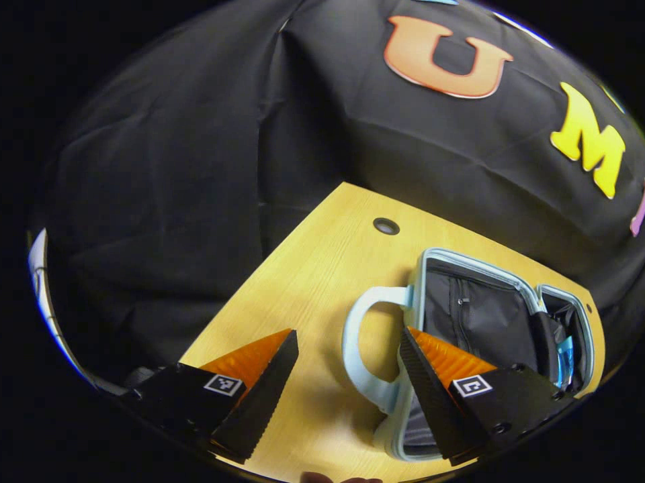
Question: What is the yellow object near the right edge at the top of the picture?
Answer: It is a yellow letter M.

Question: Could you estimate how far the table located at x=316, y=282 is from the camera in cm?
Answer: 24.6

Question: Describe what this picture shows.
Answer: A gripper with orange and black fingers reaches over a wooden table holding an open case with a light blue trim and handle, in front of black fabric with colorful letters on it.

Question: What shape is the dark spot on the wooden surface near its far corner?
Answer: Round

